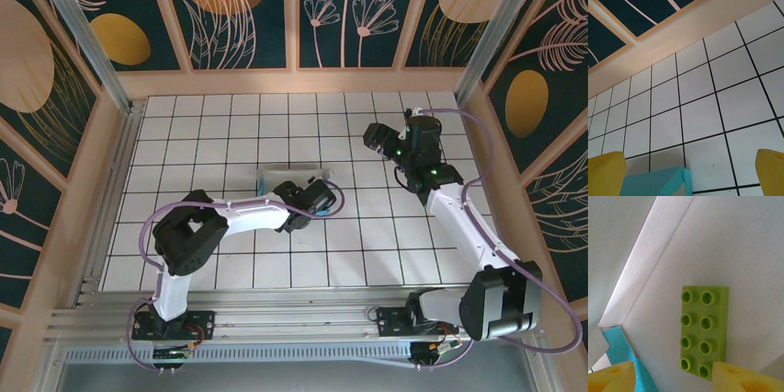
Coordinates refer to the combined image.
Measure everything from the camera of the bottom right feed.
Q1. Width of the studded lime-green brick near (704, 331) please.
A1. 0.033 m.

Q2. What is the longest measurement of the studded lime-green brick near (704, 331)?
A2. 0.061 m.

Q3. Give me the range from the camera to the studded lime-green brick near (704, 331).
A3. 0.120 m.

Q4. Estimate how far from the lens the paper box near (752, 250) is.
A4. 0.106 m.

